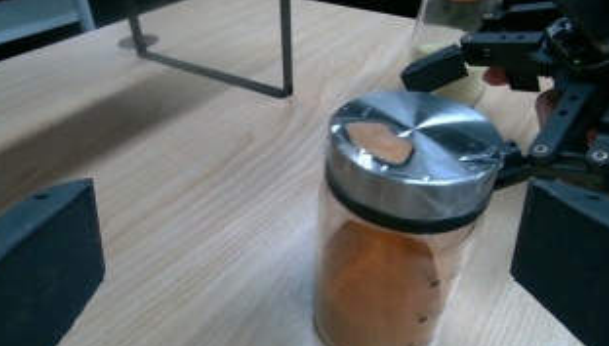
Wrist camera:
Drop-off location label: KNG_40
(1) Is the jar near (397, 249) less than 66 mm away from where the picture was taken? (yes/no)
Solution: no
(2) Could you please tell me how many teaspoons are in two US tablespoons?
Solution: Six teaspoons
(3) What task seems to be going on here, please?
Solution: Robot grippers seem to be handling a glass shaker of orange-brown powder on a table.
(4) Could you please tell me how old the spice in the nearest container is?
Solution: I can't tell how old it is from the photo.
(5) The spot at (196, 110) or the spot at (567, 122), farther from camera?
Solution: the spot at (196, 110)
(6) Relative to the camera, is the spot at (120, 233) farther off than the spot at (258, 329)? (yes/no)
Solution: yes
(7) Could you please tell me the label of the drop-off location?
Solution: KNG_40
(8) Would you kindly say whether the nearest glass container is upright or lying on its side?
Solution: It is upright.
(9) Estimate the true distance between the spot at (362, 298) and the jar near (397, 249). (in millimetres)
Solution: approx. 30 mm
